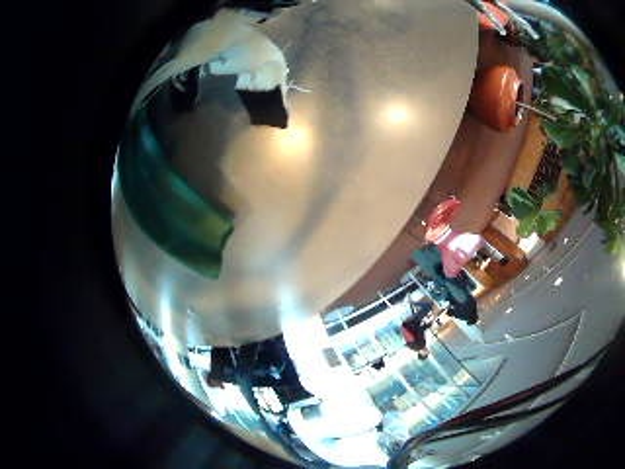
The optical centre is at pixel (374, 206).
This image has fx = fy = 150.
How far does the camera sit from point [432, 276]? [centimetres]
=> 205.0 cm
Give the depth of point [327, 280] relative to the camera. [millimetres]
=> 141 mm
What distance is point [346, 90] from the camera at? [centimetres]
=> 6.3 cm
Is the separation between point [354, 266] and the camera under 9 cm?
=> No
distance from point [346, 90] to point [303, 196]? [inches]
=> 2.5 in
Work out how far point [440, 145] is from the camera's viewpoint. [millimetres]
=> 123 mm
